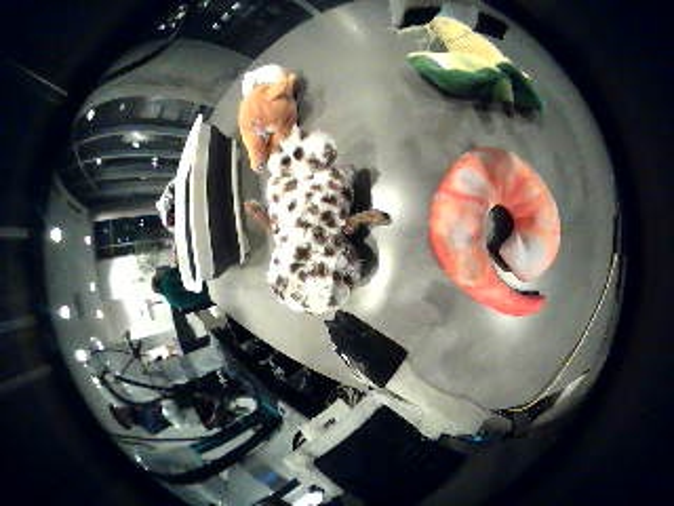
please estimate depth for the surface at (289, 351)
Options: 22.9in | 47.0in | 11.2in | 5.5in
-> 11.2in
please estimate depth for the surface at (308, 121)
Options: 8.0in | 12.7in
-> 8.0in
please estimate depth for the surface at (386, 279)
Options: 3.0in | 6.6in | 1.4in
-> 6.6in
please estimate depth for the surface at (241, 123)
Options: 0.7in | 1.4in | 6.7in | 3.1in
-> 6.7in
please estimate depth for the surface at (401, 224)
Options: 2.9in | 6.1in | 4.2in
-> 6.1in
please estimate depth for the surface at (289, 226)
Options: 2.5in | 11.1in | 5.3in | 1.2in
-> 5.3in
